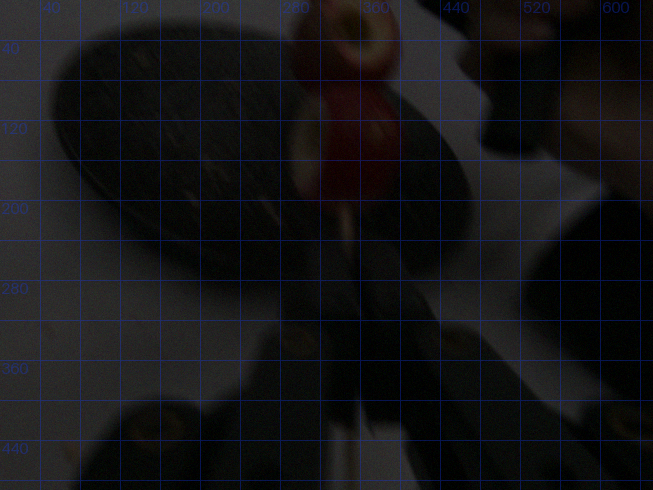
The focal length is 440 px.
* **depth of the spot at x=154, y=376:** 0.14 metres
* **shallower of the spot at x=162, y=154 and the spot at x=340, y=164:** The spot at x=340, y=164
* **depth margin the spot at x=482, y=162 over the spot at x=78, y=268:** 0.17 metres
